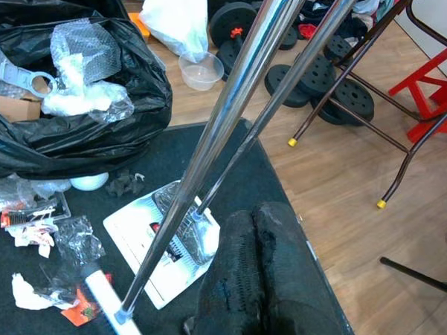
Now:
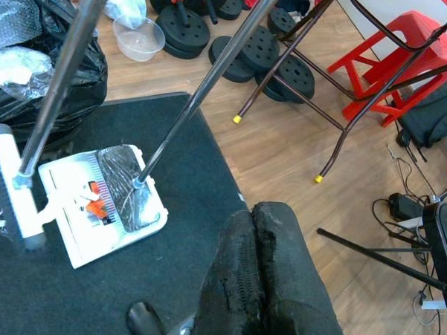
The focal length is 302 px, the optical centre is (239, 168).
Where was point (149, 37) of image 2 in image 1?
[209, 69]
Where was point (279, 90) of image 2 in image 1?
[336, 114]
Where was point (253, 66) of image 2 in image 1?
[308, 91]
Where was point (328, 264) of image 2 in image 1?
[394, 298]
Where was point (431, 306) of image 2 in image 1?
out of view
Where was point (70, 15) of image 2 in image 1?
[144, 52]
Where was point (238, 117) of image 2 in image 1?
[293, 140]
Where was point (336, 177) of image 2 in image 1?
[402, 202]
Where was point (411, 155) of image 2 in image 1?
out of view
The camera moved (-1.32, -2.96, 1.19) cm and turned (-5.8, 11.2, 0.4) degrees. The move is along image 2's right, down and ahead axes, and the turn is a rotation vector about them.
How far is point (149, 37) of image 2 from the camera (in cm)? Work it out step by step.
Match in image 1: (209, 69)
Lens distortion: small
Corrected for the turn = (209, 69) rotated by (5.8, -11.2, -0.4) degrees = (144, 29)
Shift in y = 29 - 37 = -8 px, too small to triangulate
Depth: about 101.8 cm
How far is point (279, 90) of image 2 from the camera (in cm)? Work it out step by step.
Match in image 1: (336, 114)
Lens distortion: small
Corrected for the turn = (336, 114) rotated by (5.8, -11.2, -0.4) degrees = (275, 84)
Shift in y = 84 - 90 = -6 px, too small to triangulate
Depth: about 119.5 cm
